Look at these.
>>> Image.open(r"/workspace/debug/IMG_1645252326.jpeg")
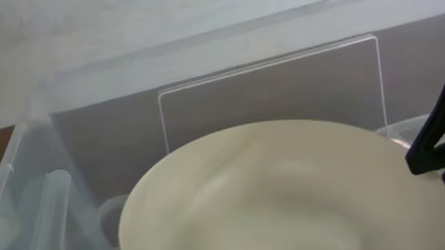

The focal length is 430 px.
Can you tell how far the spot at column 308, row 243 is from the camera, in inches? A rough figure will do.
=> 12 inches.
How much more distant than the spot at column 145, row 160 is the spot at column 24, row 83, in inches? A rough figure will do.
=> 8 inches.
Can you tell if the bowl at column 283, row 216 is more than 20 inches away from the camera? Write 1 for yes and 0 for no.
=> 0
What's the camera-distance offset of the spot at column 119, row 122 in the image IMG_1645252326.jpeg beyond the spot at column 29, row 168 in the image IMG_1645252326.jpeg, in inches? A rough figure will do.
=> 4 inches.
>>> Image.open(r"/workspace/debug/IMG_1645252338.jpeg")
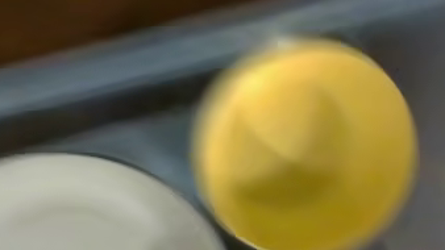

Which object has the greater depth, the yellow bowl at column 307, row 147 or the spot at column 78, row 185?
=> The yellow bowl at column 307, row 147.
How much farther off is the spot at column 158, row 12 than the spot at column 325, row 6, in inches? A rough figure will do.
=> 4 inches.
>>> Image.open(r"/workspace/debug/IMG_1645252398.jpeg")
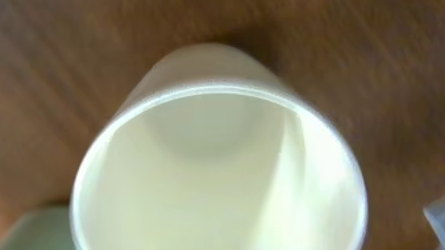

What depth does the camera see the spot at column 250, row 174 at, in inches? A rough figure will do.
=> 7 inches.
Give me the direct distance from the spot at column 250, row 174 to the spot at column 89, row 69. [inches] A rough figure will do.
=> 3 inches.
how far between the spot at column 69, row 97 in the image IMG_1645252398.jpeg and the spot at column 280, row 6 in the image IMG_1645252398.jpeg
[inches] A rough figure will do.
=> 4 inches.
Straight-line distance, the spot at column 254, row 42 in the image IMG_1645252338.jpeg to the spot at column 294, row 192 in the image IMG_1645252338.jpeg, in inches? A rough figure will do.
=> 5 inches.
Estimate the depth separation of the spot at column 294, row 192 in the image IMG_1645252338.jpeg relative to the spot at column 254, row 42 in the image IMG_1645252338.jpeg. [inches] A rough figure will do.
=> 3 inches.
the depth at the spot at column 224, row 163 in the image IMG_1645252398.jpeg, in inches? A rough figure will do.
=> 8 inches.
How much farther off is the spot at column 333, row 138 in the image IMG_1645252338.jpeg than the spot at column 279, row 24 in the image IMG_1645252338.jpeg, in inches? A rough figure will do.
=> 4 inches.
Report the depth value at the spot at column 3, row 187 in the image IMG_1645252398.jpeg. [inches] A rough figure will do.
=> 8 inches.
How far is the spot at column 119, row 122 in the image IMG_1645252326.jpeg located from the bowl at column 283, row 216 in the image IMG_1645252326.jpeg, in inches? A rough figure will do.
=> 6 inches.
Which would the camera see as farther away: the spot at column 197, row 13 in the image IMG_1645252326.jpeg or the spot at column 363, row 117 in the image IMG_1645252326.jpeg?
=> The spot at column 197, row 13 in the image IMG_1645252326.jpeg.
